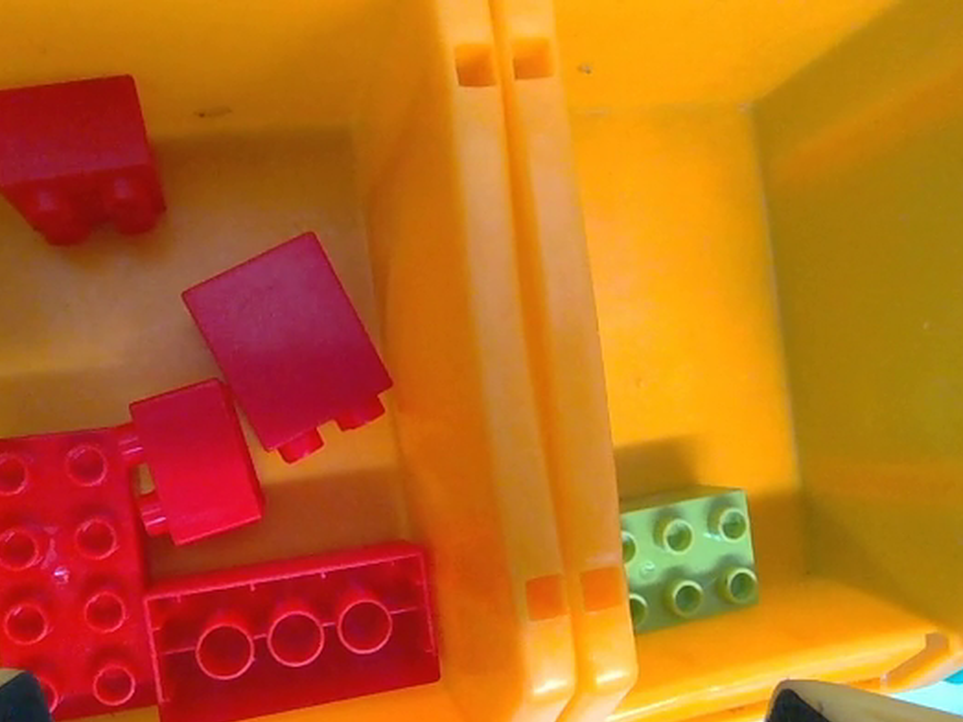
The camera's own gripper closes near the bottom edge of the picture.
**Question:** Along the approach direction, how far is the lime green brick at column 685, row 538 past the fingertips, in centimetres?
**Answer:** 8.8 cm or so.

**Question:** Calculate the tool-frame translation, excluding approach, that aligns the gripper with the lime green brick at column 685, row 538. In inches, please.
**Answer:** It's 2.9 in to the right and 1.2 in down.

